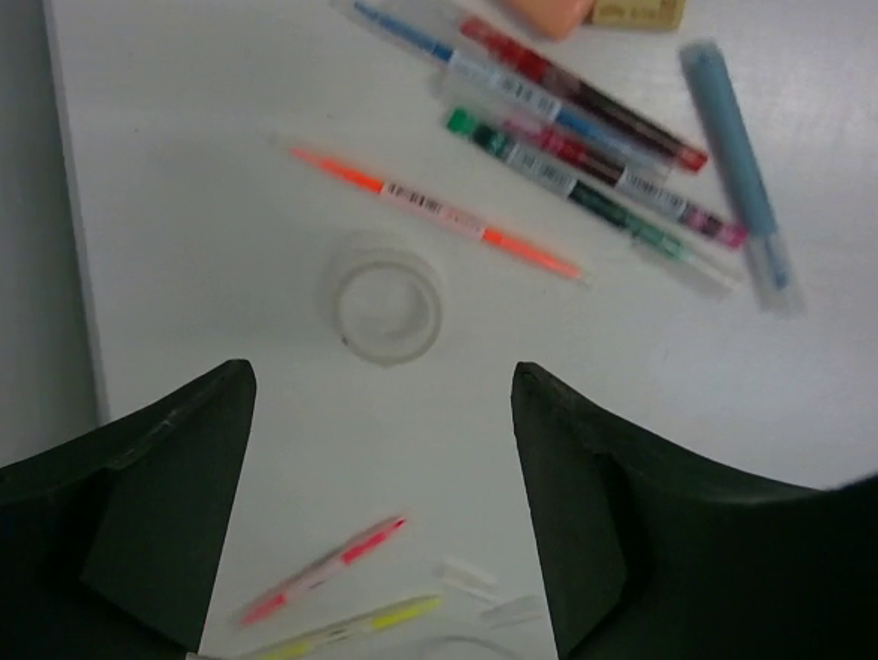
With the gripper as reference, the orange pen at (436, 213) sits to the right.
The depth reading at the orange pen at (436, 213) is 260 mm.
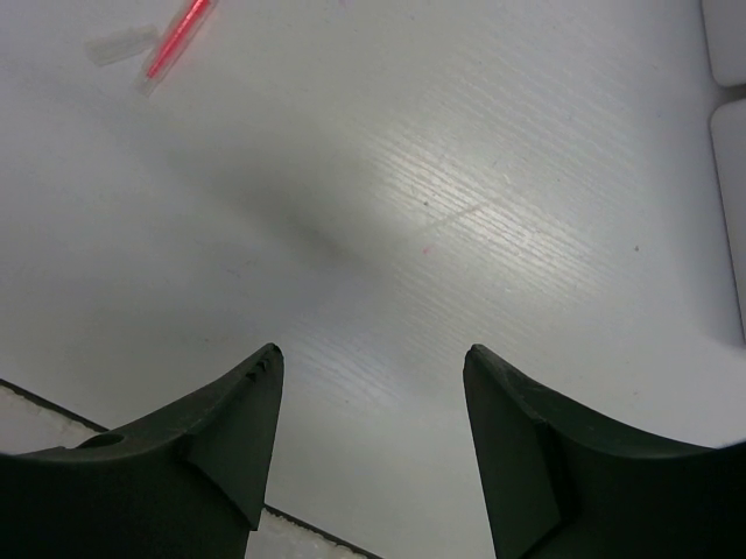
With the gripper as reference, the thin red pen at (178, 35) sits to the left.
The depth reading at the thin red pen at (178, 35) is 214 mm.
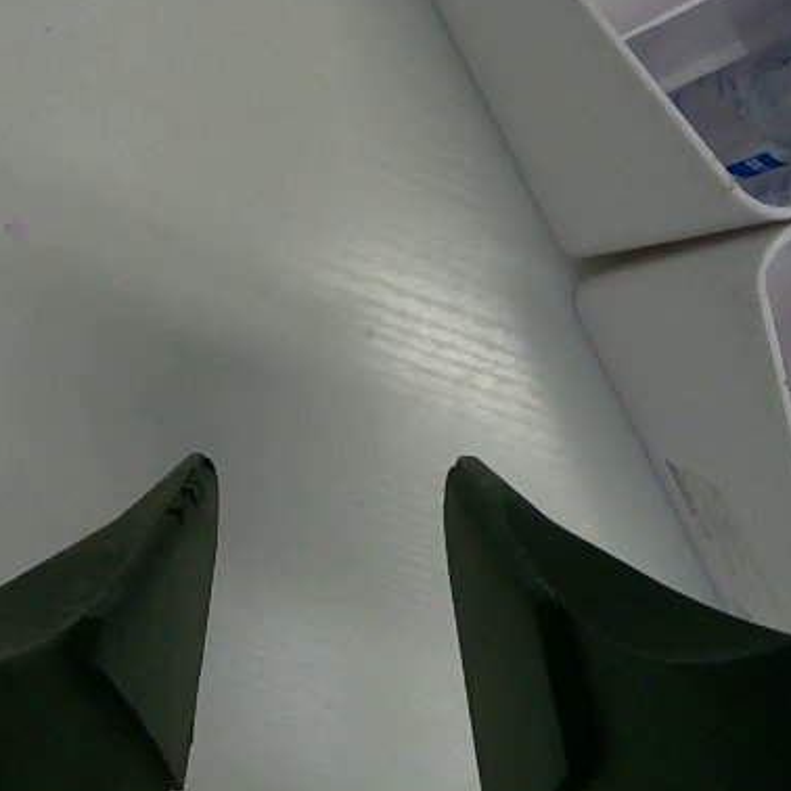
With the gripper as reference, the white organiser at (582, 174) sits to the right.
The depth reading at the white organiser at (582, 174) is 230 mm.
